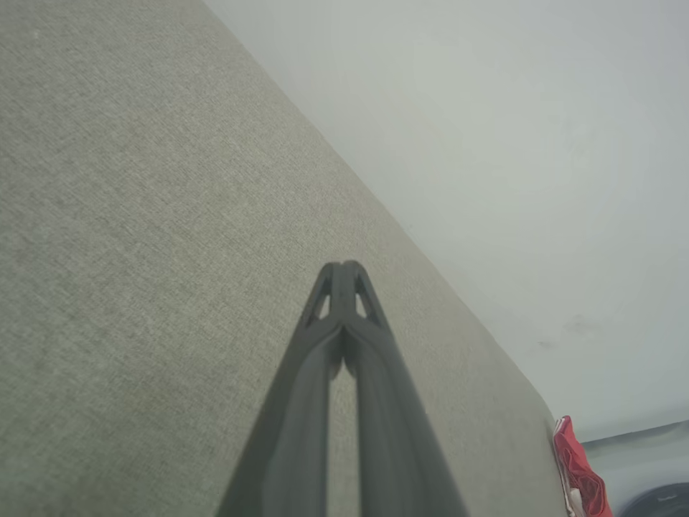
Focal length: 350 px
**Question:** Let me know the depth of the spot at pixel [584, 39]. Use millimetres.
**Answer:** 477 millimeters.

**Question:** Let me know the depth of the spot at pixel [603, 462]. Use millimetres.
**Answer:** 1056 millimeters.

**Question:** Let me know the depth of the spot at pixel [216, 436]. Use millimetres.
**Answer:** 171 millimeters.

**Question:** Let me know the depth of the spot at pixel [536, 360]. Use millimetres.
**Answer:** 890 millimeters.

